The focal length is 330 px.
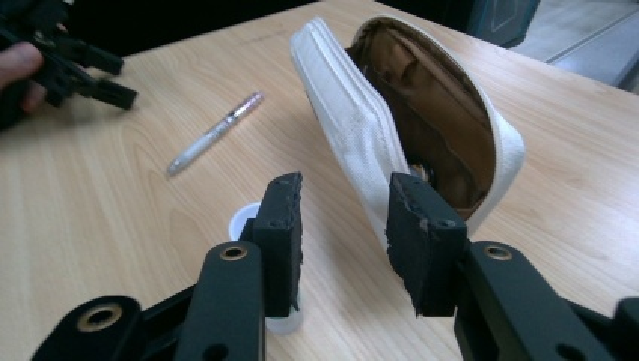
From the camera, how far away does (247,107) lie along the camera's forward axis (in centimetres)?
35.6

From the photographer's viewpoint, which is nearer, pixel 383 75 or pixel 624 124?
pixel 383 75

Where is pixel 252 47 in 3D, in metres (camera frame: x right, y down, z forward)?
(-0.096, -0.194, 0.476)

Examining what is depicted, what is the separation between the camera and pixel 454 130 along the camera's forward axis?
0.692 feet

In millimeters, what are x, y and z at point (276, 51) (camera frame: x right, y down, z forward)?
(-60, -182, 463)

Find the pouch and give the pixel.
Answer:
(392,113)

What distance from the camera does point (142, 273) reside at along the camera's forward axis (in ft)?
0.751

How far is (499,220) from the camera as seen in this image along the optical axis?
0.249 metres

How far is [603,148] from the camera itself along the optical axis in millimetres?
303

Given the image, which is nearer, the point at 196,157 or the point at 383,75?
the point at 383,75

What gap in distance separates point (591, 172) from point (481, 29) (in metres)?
1.402

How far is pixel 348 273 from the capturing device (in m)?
0.224

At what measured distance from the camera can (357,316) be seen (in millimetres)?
203

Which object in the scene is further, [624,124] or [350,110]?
[624,124]

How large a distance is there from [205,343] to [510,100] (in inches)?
15.96

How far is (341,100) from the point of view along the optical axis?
18.6cm

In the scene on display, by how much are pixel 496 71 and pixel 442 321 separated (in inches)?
13.27

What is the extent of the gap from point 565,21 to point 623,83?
1.021 m
